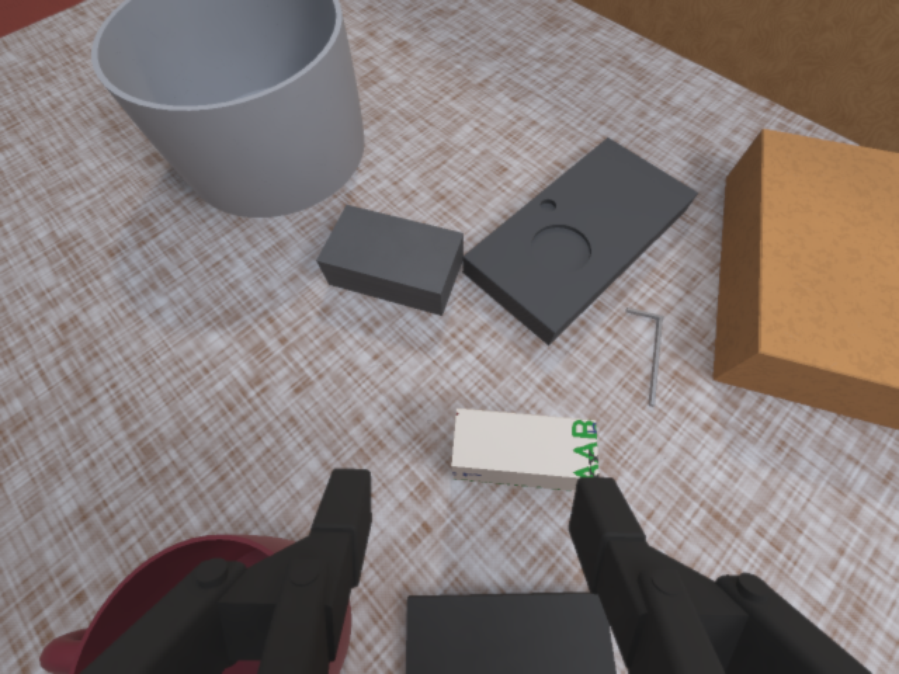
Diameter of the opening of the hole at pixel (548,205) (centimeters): 1 cm
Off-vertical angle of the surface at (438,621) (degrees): 90 degrees
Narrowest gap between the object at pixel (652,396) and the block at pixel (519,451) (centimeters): 5 cm
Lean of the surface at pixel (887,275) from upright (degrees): 90 degrees
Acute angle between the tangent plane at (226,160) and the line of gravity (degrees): 2 degrees
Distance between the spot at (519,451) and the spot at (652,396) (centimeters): 11 cm
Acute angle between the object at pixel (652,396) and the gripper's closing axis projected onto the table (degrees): 75 degrees
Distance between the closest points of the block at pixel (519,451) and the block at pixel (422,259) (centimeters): 8 cm
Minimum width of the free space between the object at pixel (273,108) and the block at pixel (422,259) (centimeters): 4 cm
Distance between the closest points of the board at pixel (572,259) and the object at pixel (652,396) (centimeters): 2 cm
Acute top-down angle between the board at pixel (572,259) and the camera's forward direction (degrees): 49 degrees
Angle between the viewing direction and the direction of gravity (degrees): 25 degrees
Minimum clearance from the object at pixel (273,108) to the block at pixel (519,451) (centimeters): 19 cm
